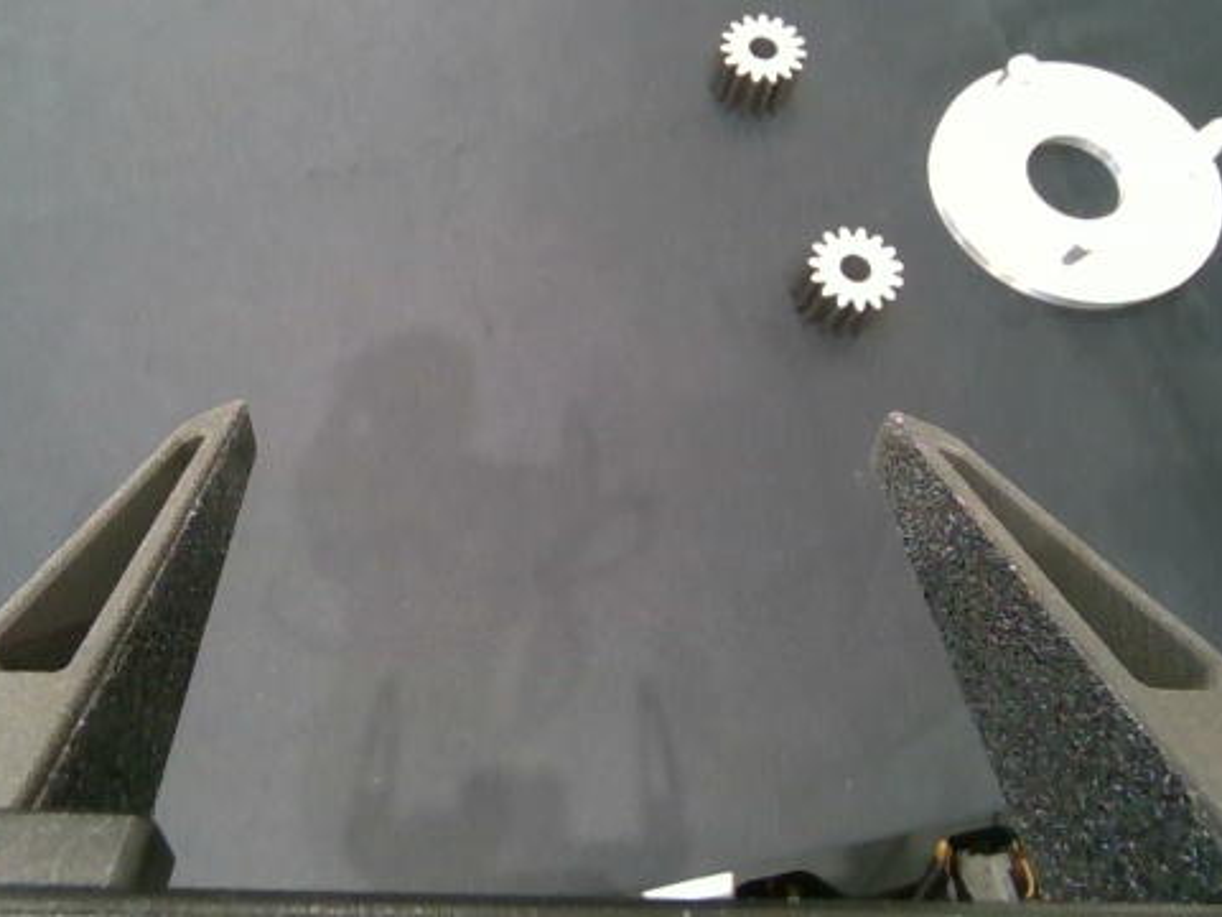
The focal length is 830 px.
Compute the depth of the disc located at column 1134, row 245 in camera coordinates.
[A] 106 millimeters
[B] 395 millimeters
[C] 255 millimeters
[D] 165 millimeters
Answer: [B] 395 millimeters
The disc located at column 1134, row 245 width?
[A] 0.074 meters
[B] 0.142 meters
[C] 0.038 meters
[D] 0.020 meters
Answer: [B] 0.142 meters
